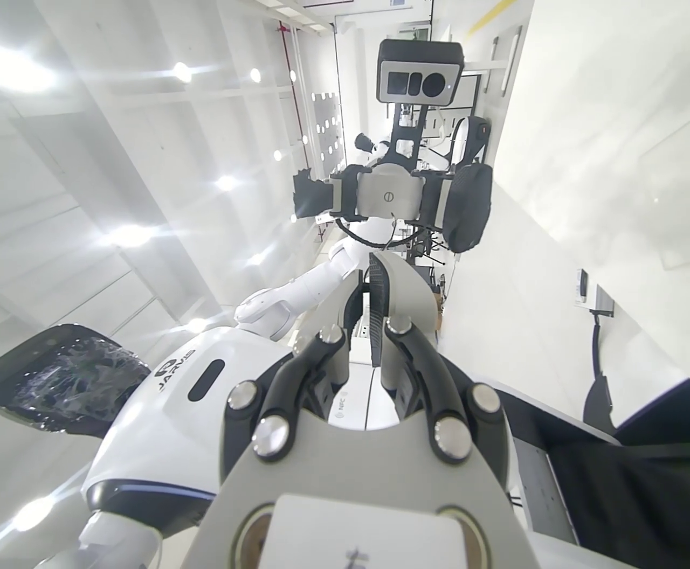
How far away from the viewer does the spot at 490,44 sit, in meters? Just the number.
2.626
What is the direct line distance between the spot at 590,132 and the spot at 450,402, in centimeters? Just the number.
39.2
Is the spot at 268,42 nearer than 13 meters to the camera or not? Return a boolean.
True
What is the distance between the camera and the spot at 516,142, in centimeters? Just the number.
48.9
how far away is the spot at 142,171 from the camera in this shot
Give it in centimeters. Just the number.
367.8
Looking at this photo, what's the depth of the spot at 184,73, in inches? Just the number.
161.9
